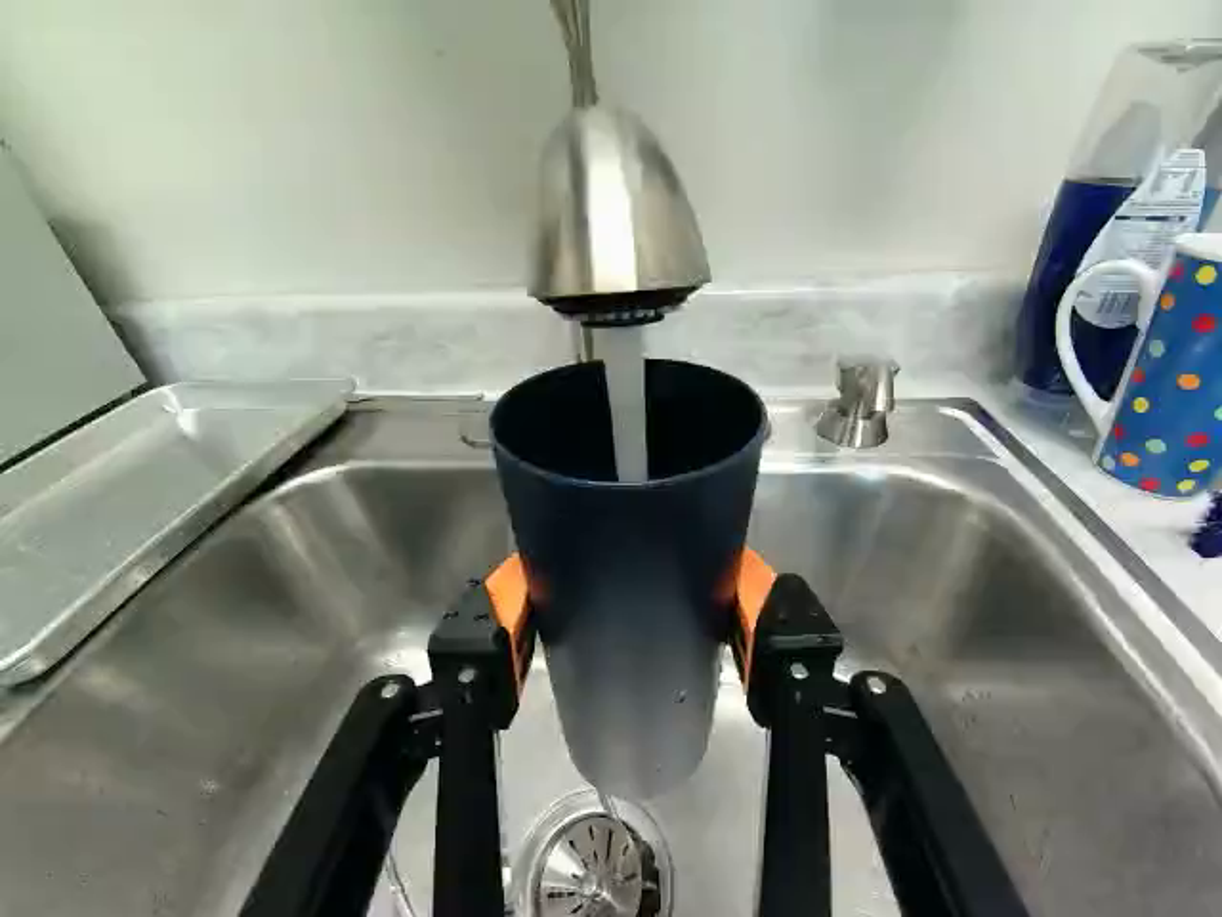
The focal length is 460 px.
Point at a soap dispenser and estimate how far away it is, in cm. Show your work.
Position in the image: (860, 402)
Edge pixels: (848, 448), (865, 356)
Size in the image = √((865 − 848)² + (448 − 356)²) = 94 px
Physical size ≈ 6.8 cm
Distance from the camera = focal length × physical size ÷ size in the image = 460 × 6.8 ÷ 94 = 33.3 cm
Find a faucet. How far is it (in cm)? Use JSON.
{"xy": [615, 201], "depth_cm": 11.9}
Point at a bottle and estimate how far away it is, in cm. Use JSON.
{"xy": [1074, 268], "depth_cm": 30.0}
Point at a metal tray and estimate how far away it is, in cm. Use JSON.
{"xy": [163, 488], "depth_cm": 37.0}
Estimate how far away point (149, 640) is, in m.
0.274
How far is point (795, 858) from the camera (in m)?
0.083
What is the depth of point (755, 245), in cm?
39.5
